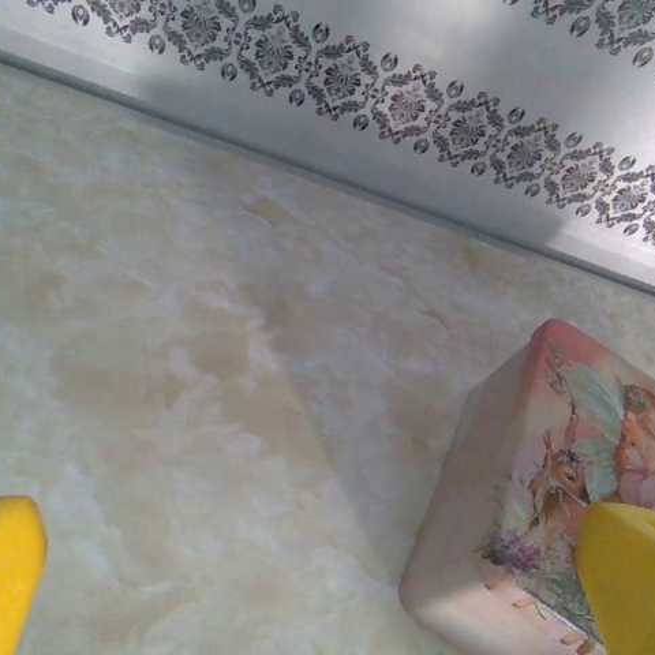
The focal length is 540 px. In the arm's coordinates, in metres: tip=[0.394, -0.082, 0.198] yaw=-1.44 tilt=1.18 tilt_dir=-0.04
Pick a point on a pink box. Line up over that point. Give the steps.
Pink box: at (534, 464)
Spot straight below the gripper: below the image
Gap right in the image ≈ 0.150 m
Gap up in the image ≈ 0.079 m
Image right, in the arm's axes = (cos(yaw), sin(yaw)) = (cos(-1.44), sin(-1.44)) = (0.130, -0.991)
Image up, in the arm's axes = (-sin(yaw), cos(yaw)) = (0.991, 0.130)
Move = gap right × image right + gap up × image up = 0.150 × (0.130, -0.991) + 0.079 × (0.991, 0.130) = (0.098, -0.138) m
Goal = tip + move = (0.394, -0.082) + (0.098, -0.138) = (0.492, -0.220) m
Distance to move = √(0.098² + (-0.138)²) = 0.169 m
Lined up already (within 0.02 m)? 0.169 ≥ 0.02, so no
